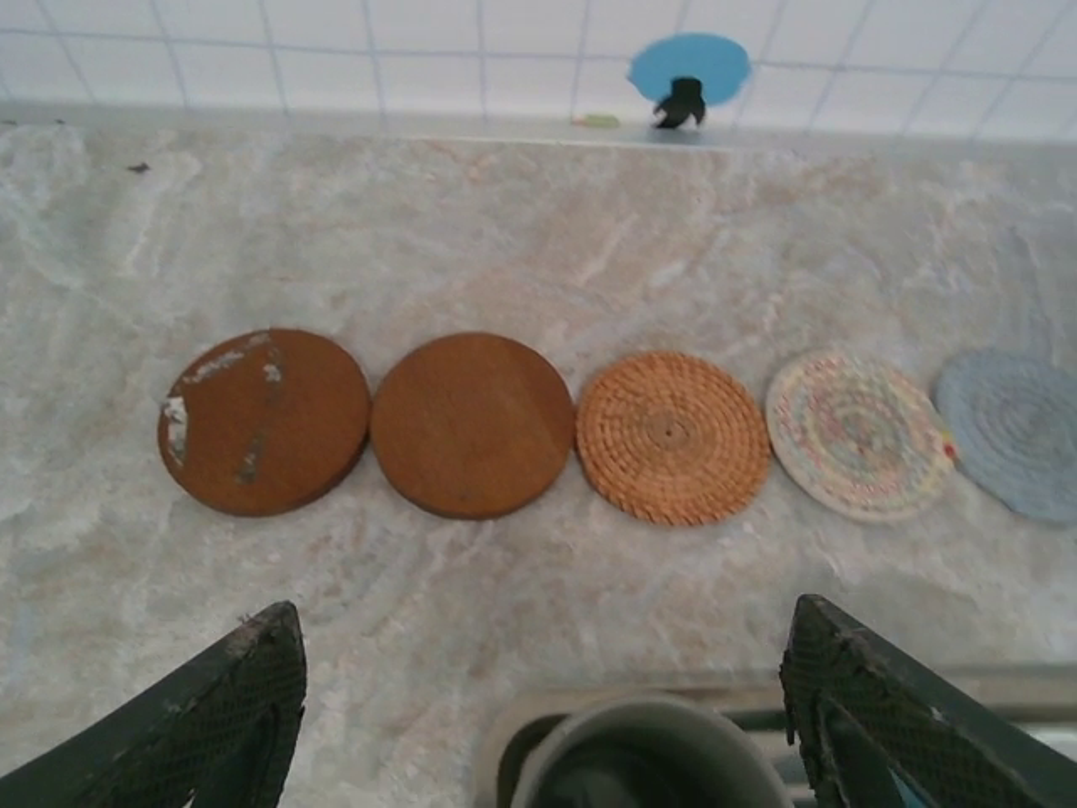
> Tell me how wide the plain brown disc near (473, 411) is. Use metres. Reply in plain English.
The plain brown disc near (473, 411) has a width of 0.107 m.
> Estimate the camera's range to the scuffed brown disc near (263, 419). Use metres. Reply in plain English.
The photo places the scuffed brown disc near (263, 419) at a depth of 0.346 m.
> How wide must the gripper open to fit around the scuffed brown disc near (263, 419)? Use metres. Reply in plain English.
A grasp on the scuffed brown disc near (263, 419) requires a jaw opening of about 0.108 m.
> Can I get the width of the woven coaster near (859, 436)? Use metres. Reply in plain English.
Side to side, the width of the woven coaster near (859, 436) is about 0.105 m.
